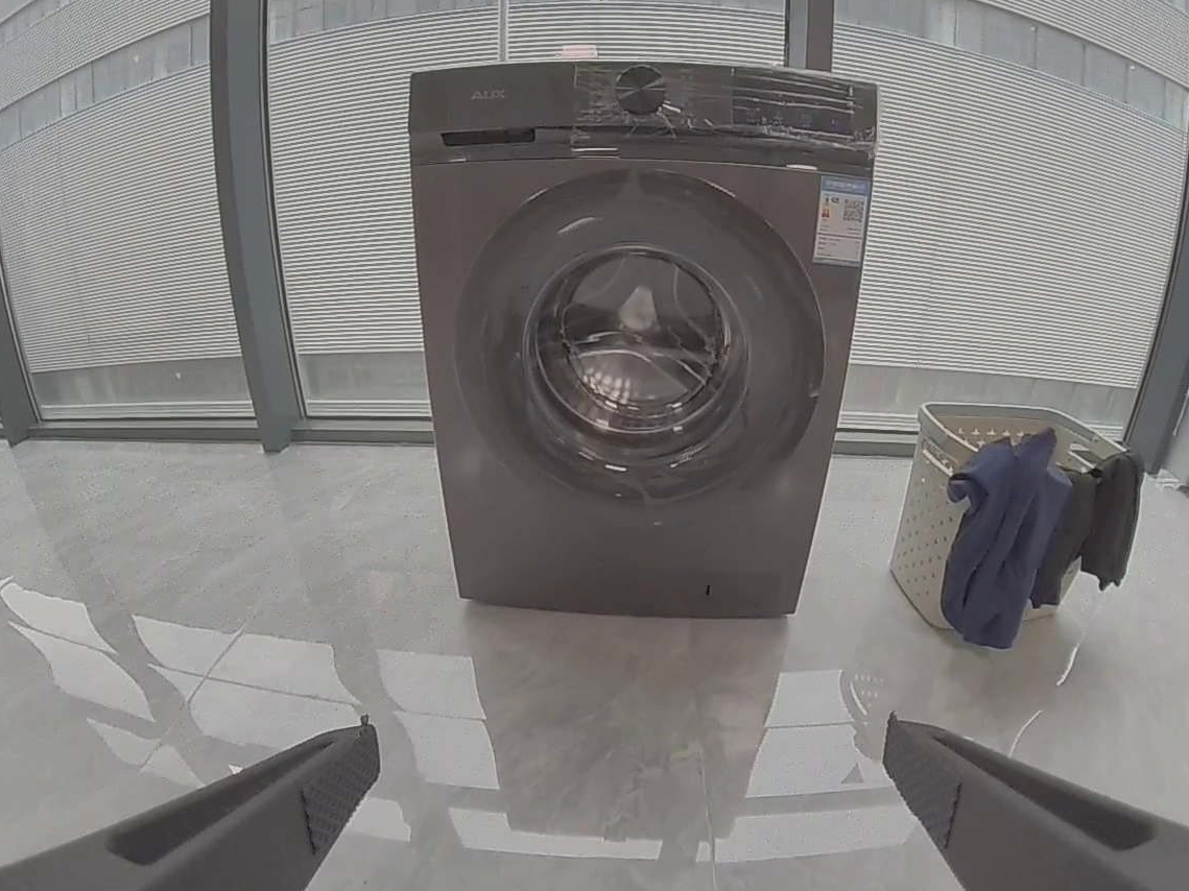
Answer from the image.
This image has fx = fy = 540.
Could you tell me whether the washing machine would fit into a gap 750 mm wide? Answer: yes
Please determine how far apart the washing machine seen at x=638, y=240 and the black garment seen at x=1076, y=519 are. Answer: Roughly 795 mm.
